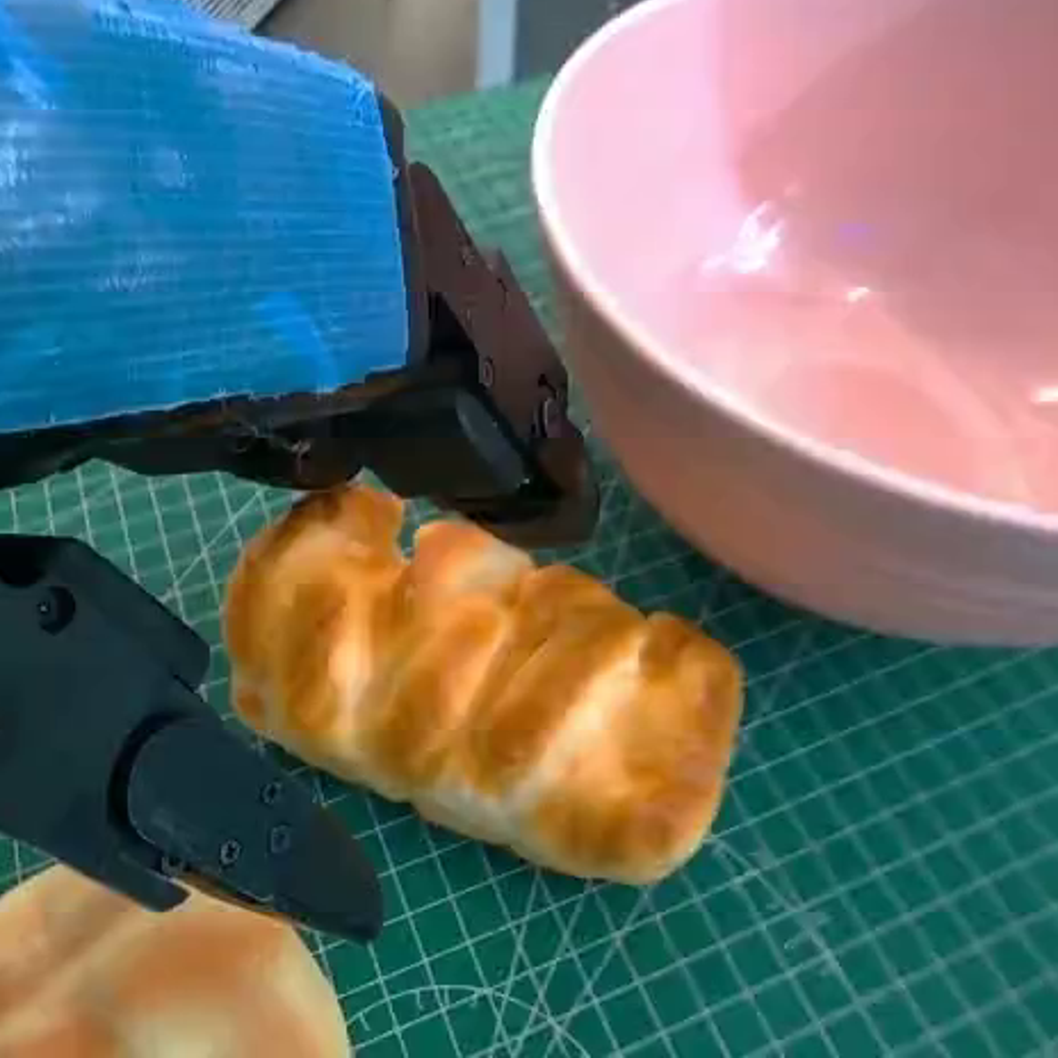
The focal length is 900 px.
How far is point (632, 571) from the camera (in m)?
0.237
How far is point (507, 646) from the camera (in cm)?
18.3
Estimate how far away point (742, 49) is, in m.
0.247
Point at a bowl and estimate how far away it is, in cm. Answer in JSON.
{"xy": [874, 286], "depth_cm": 27.5}
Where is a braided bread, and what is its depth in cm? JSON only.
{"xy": [486, 682], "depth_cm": 17.9}
